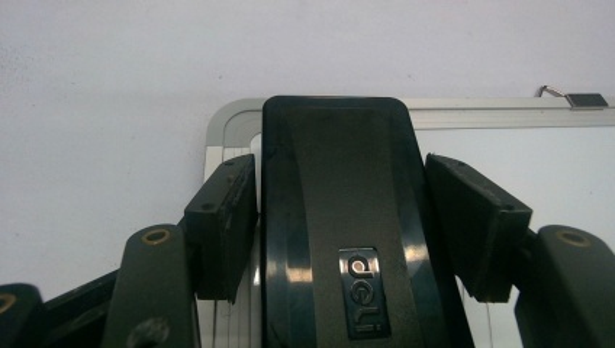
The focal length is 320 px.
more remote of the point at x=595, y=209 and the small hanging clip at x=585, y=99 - the small hanging clip at x=585, y=99
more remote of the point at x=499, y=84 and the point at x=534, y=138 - the point at x=499, y=84
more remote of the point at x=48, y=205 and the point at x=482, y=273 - the point at x=48, y=205
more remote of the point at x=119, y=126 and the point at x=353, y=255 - the point at x=119, y=126
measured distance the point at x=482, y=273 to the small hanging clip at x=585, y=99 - 137 millimetres
